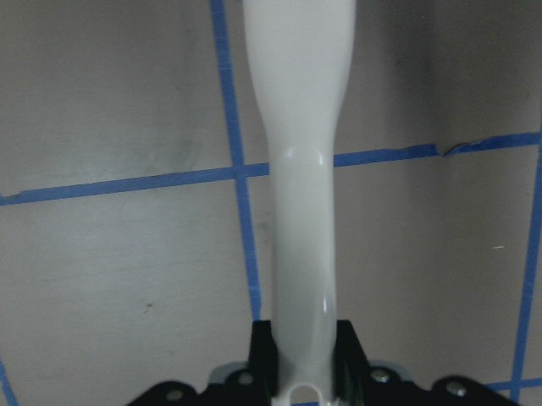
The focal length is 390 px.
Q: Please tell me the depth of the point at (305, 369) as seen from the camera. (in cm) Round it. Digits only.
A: 13
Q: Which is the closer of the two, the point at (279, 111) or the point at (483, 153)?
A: point at (279, 111)
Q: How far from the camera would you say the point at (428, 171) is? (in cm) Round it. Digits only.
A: 31
